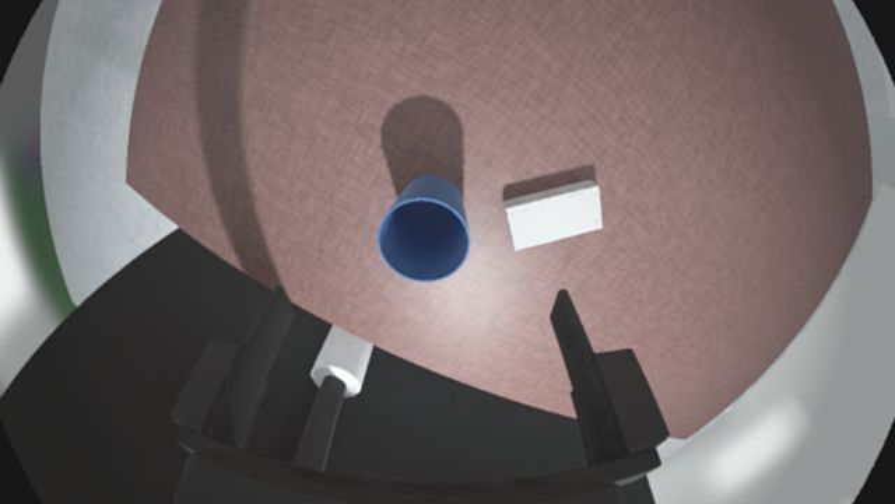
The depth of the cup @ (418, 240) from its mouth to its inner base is 8.9 cm.
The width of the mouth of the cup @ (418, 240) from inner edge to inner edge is 7.2 cm.
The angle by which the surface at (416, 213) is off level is 0 deg.
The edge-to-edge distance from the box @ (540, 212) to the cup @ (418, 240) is 4.1 cm.
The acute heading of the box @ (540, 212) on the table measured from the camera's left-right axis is 17 deg.
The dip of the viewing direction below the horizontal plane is 62 deg.
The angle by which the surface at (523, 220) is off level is 0 deg.
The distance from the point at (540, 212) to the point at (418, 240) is 13.1 cm.
